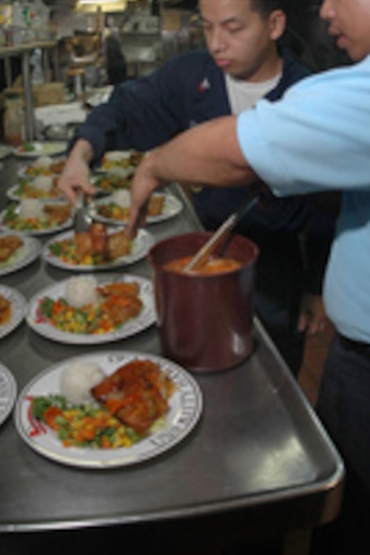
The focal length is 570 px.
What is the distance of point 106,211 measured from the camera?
113 inches

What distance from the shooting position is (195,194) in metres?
2.91

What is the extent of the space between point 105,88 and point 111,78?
102 centimetres

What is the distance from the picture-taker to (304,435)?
4.40 feet

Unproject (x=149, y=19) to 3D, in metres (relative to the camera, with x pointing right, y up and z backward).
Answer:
(-0.86, 6.26, -13.54)

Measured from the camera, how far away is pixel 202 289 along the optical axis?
139 cm

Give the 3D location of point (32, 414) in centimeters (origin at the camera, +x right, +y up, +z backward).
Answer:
(-36, -32, -139)

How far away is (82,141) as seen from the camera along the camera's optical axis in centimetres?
236

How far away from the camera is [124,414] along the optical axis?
1.33 meters

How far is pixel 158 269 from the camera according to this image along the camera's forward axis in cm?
144

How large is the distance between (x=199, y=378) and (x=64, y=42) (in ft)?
32.1

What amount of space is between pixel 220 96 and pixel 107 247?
85 centimetres

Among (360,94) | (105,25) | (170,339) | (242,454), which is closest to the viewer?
(360,94)

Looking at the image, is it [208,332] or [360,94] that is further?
[208,332]

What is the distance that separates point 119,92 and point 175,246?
4.42 feet

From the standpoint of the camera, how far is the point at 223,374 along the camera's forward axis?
1.57 meters

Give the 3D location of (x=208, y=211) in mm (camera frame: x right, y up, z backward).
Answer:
(110, 315, -2675)

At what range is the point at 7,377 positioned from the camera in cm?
154

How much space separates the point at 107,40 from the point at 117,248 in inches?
305

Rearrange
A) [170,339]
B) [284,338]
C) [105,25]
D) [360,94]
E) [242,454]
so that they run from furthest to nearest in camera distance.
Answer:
[105,25], [284,338], [170,339], [242,454], [360,94]

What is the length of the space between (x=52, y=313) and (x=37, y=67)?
5.55m

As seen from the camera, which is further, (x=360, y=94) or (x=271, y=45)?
(x=271, y=45)

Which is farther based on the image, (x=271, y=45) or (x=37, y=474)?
(x=271, y=45)
